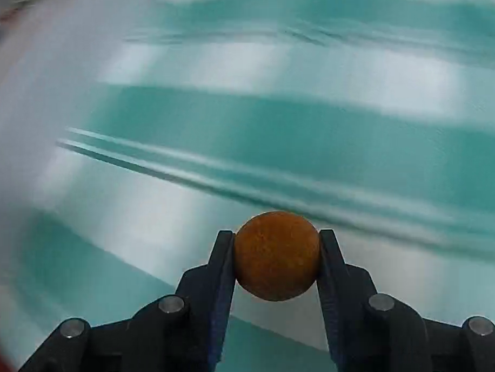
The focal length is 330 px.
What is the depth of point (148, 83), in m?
0.348
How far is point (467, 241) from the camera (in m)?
0.175
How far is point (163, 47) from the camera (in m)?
0.382
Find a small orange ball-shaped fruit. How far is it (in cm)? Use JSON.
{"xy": [277, 262], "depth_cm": 10.1}
